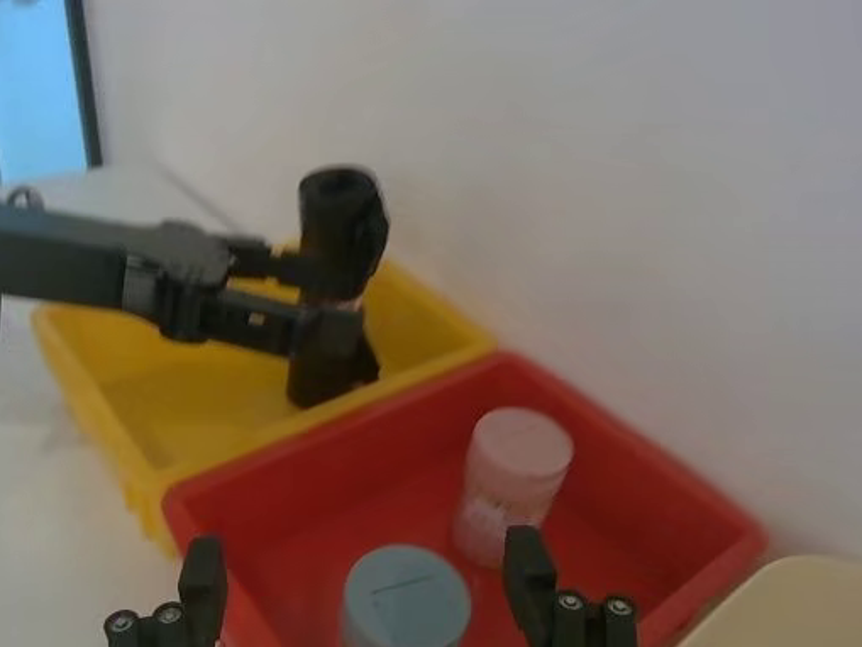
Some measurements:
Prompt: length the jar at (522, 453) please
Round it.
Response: roughly 9 cm

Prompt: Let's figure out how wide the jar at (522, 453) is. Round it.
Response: roughly 4 cm

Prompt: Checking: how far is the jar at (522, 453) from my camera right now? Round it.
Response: roughly 33 cm

